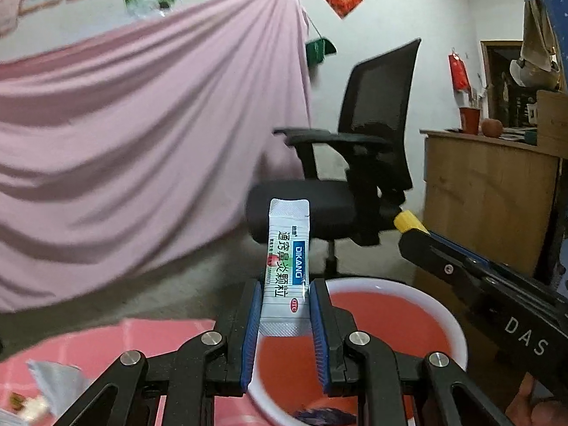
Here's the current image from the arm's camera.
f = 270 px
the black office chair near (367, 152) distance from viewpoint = 53.2 centimetres
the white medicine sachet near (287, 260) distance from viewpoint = 12.8 centimetres
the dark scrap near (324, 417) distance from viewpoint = 40.4 centimetres
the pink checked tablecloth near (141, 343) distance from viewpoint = 27.5 centimetres
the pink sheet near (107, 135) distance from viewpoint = 76.0 centimetres
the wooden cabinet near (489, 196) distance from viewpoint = 52.7 centimetres
